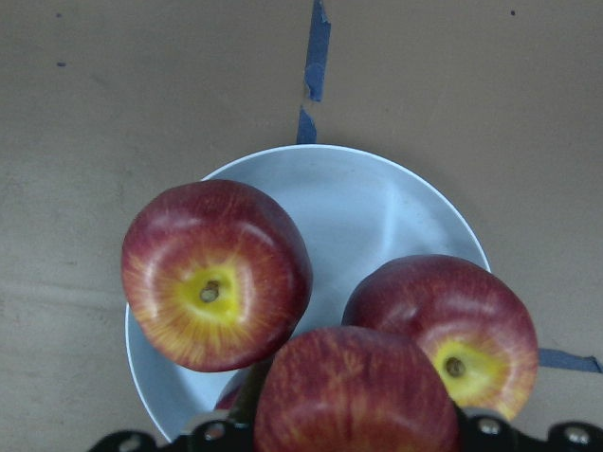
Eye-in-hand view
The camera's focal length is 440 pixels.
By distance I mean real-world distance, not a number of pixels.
Please give distance of the spot at <441, 241> from the spot at <295, 26>. No need to be exact.
My estimate is 0.13 m.
Straight-line distance, the spot at <169, 63> to the spot at <565, 338>? No need to be exact.
Just about 0.25 m.
Depth of the spot at <169, 63> from the viewer? No need to be exact.
The camera is 0.22 m from the spot at <169, 63>.
Can you estimate how far the spot at <37, 424> is from the spot at <511, 247>? No need to be exact.
Around 0.28 m, point to point.
From the camera, how far is the spot at <37, 424>? No need to be exact.
That's 0.24 m.
